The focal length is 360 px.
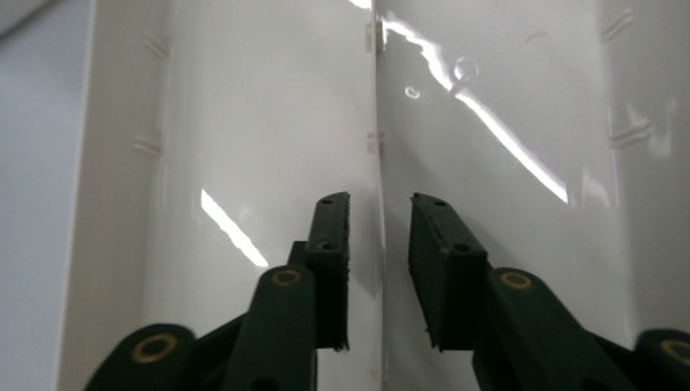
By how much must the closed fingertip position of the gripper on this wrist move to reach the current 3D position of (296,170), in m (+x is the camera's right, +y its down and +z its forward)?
(-0.030, -0.017, 0.043)

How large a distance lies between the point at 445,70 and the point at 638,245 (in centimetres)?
9.7

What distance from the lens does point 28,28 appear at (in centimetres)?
16.4

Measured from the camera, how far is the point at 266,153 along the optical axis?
16.0cm

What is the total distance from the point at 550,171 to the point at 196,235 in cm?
15.4

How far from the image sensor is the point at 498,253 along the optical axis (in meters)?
0.137

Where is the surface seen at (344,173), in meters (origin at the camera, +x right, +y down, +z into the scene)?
(0.000, -0.009, 0.151)

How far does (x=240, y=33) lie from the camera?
0.164 metres

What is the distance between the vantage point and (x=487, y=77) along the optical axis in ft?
0.498

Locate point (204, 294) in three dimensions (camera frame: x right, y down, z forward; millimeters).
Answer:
(-59, 42, 149)

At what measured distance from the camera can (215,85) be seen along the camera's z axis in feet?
0.540

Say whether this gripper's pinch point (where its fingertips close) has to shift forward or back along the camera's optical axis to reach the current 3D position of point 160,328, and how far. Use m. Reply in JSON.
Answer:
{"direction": "back", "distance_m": 0.052}

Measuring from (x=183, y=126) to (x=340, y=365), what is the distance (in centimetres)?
12.5

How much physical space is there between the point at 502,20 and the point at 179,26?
14.7 centimetres

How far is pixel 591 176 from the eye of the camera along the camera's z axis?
0.135 meters

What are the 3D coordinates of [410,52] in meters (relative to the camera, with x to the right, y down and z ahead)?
(0.029, -0.063, 0.156)

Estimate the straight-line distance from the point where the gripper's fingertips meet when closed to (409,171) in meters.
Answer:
0.043

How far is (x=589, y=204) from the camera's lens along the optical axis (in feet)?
0.439

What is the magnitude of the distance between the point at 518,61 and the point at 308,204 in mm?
109

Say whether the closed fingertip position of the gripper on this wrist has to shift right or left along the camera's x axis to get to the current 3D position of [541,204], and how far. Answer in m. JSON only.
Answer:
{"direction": "right", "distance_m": 0.068}

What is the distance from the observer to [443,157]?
147 mm

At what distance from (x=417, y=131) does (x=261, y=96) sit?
0.237ft
